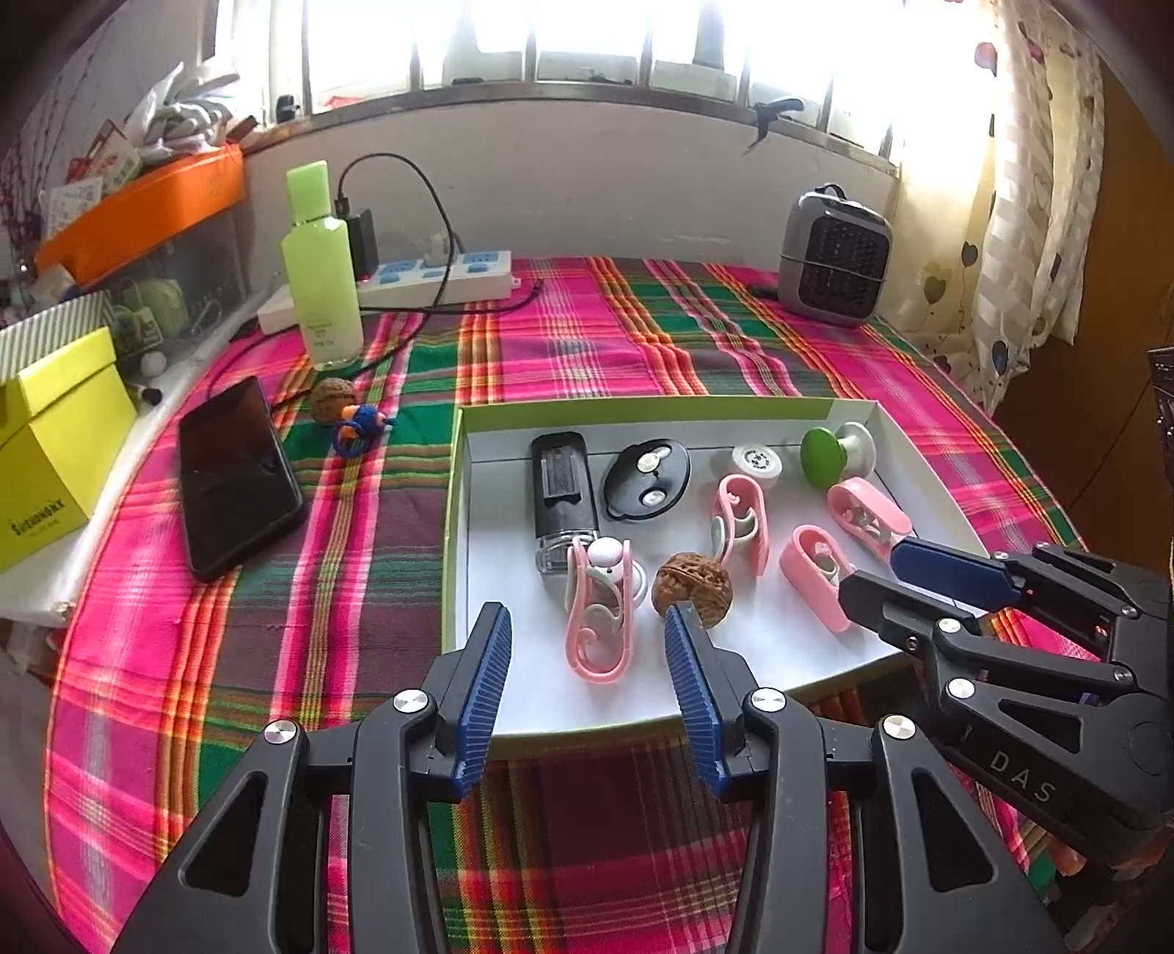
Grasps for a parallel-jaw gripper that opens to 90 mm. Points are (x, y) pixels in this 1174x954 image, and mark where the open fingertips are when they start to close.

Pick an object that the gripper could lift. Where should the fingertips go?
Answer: [[334, 459], [400, 411]]

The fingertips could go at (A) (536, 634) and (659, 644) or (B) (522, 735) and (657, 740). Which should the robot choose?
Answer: A

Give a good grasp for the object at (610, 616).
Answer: [[538, 627], [654, 631]]

